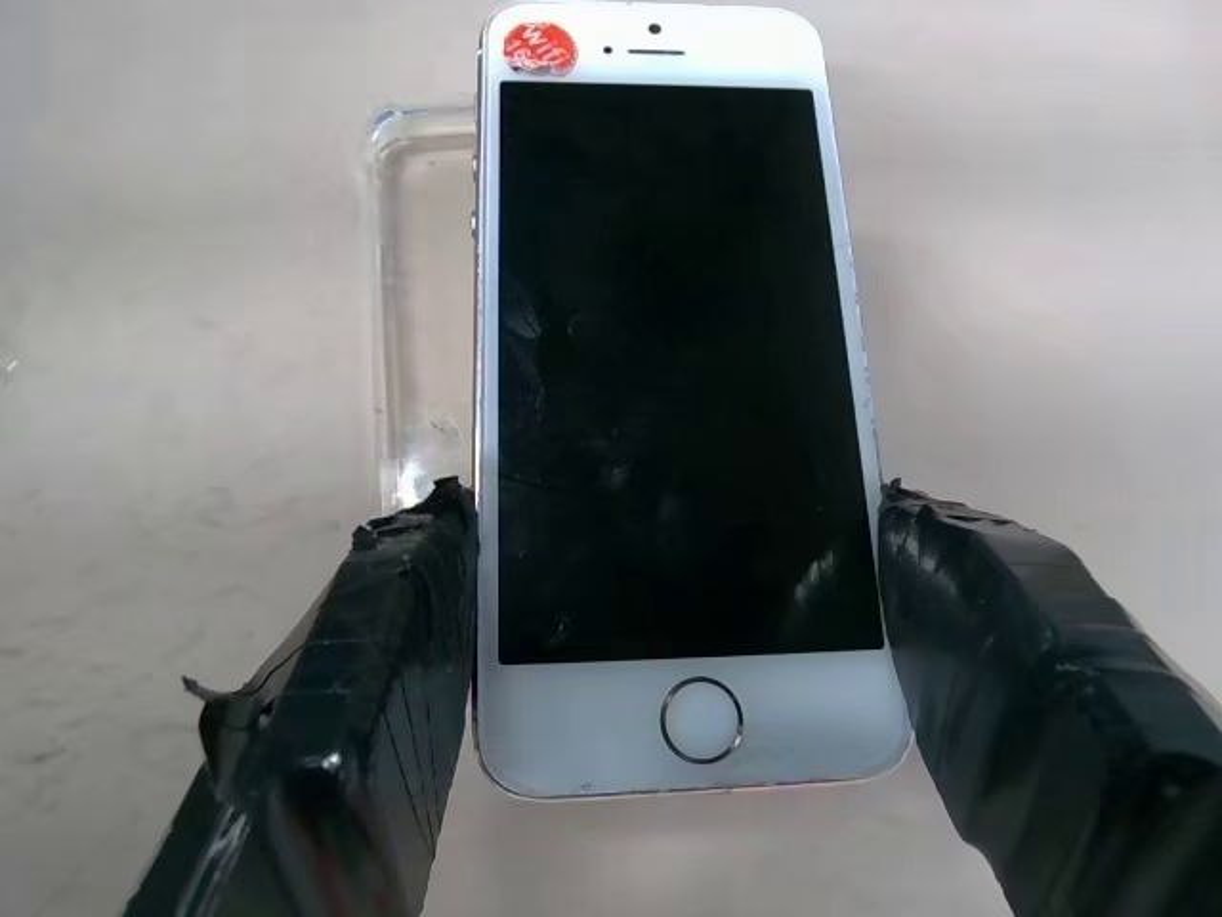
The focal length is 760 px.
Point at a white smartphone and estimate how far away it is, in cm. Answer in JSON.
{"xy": [657, 404], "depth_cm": 10.3}
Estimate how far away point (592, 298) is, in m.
0.11
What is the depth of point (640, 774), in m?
0.09
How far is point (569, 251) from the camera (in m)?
0.11
